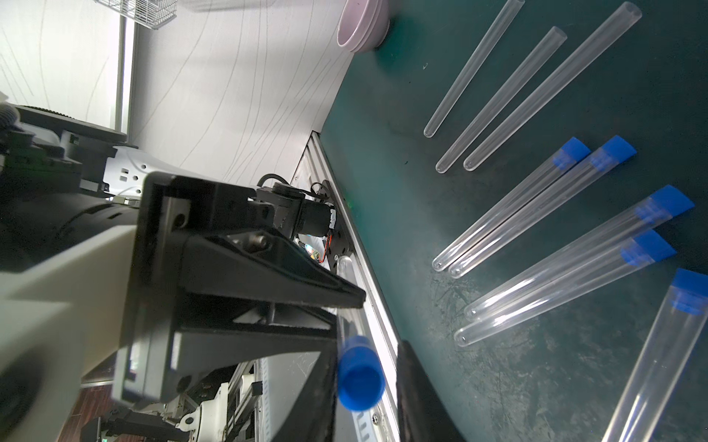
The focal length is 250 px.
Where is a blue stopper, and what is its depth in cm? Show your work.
Position in the image: (360, 375)
Endpoints: (337, 373), (383, 373)
Span in the image = 383 - 337 = 46 px
True span: about 1.5 cm
Distance = focal length * true span / span in the image = 250 * 1.5 / 46 = 8.2 cm
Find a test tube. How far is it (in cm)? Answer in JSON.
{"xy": [615, 30], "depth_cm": 18.6}
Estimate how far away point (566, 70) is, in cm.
20.8
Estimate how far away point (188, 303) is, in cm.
10.9
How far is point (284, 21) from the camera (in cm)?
51.3
